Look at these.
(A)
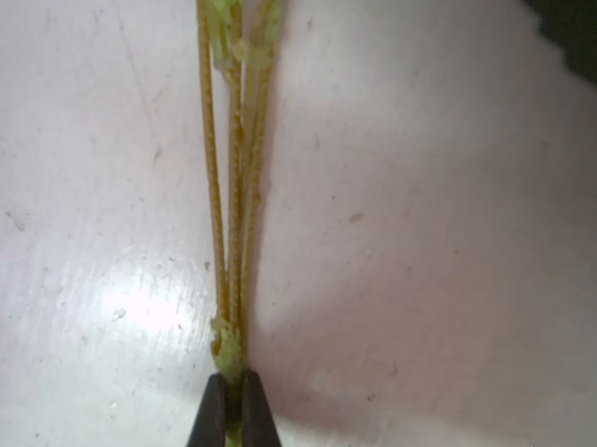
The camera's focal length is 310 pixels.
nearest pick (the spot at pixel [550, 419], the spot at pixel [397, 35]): The spot at pixel [397, 35]
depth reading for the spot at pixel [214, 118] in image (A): 8.0 cm
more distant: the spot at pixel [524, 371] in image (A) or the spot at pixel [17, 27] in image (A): The spot at pixel [524, 371] in image (A)
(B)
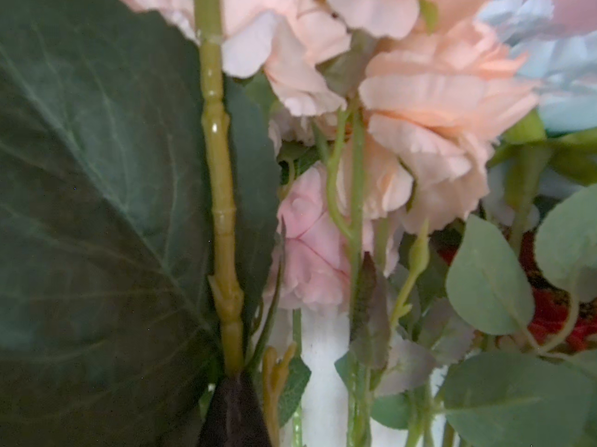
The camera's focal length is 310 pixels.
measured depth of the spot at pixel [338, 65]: 9.2 cm
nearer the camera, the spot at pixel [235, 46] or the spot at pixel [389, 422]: The spot at pixel [235, 46]
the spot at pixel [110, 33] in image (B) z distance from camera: 6.0 cm
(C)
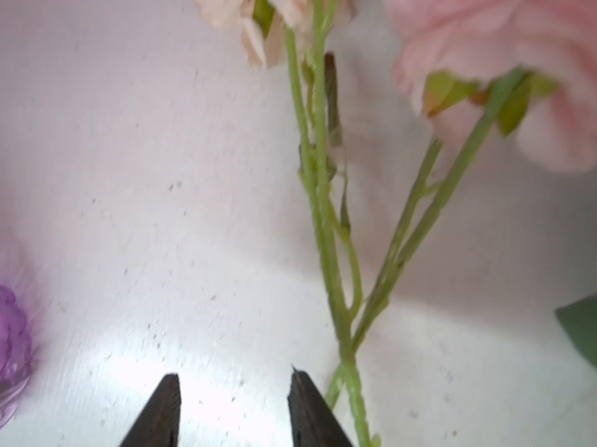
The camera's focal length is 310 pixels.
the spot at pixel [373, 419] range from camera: 15.9 cm
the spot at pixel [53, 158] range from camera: 17.3 cm
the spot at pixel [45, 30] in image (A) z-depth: 7.2 cm
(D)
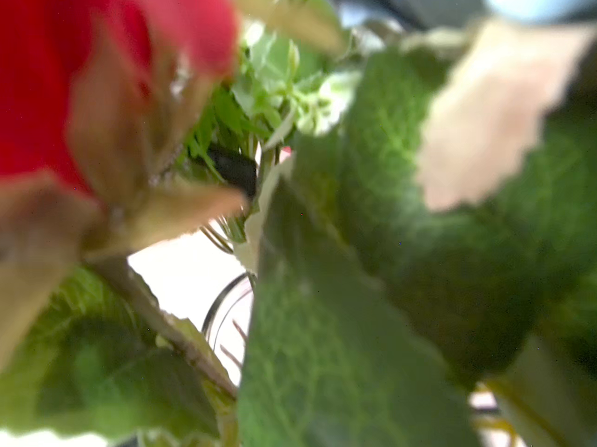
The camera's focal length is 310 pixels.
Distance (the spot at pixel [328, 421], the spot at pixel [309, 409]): 0.4 cm
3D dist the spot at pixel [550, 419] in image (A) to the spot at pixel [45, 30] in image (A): 17.0 cm
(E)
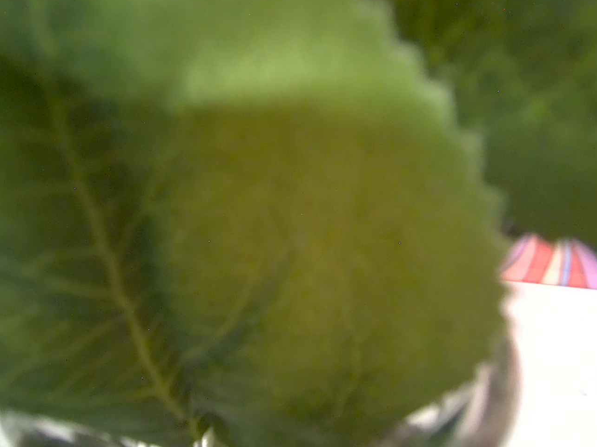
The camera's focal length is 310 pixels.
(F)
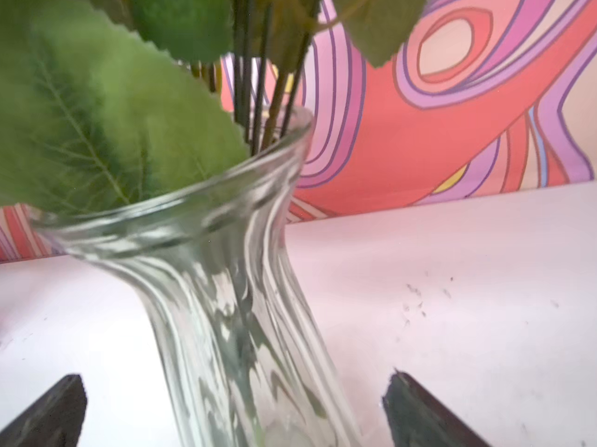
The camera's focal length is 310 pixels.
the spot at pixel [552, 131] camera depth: 46.2 cm
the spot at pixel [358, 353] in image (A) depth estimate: 9.7 cm
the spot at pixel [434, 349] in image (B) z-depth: 13.5 cm
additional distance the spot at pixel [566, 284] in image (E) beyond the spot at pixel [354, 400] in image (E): 46.8 cm
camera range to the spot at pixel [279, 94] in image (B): 8.6 cm
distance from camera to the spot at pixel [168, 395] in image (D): 7.8 cm
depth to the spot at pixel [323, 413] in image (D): 6.2 cm
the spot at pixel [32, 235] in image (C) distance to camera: 17.5 cm
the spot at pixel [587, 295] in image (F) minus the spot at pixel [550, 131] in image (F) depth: -15.2 cm
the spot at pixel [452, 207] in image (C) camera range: 15.7 cm
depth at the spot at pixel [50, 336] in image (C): 17.4 cm
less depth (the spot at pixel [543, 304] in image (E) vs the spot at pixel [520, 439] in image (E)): The spot at pixel [520, 439] in image (E)
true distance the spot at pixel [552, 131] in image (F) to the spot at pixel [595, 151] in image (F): 5.7 cm
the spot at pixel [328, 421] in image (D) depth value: 6.2 cm
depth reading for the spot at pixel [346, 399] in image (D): 6.2 cm
